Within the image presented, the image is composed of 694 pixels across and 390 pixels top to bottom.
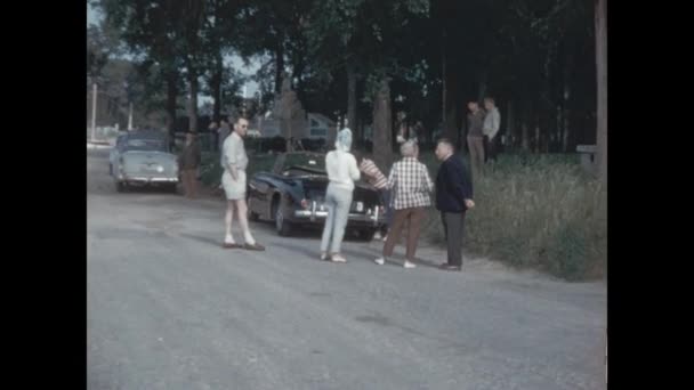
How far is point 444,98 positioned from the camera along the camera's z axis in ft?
132

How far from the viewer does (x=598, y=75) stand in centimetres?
1814

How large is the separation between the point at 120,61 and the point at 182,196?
51.2ft

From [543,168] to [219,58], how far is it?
16.1 m

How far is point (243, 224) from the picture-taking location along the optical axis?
13469mm

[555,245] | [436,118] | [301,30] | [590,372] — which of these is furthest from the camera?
[436,118]

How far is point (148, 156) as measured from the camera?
2483 cm

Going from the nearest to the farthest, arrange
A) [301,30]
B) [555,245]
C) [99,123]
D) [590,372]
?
1. [590,372]
2. [555,245]
3. [301,30]
4. [99,123]

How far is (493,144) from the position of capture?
20.3 m

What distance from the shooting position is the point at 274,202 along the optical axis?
16828 mm

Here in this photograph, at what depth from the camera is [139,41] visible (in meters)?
29.1

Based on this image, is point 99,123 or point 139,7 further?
point 99,123

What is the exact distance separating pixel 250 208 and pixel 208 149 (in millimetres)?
20379

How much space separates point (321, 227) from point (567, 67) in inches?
990

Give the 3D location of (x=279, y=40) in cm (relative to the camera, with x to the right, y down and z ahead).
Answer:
(-223, -507, 3388)

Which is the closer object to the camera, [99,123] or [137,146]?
[137,146]

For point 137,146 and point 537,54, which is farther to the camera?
point 537,54

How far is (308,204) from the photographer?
15.8m

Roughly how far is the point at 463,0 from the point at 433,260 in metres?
23.1

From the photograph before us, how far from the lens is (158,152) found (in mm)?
25375

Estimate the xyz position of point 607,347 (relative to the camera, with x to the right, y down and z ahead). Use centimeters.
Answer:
(149, 87, 589)

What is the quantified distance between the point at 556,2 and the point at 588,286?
20.1 metres

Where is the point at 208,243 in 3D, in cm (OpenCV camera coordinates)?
(-194, 68, 1447)
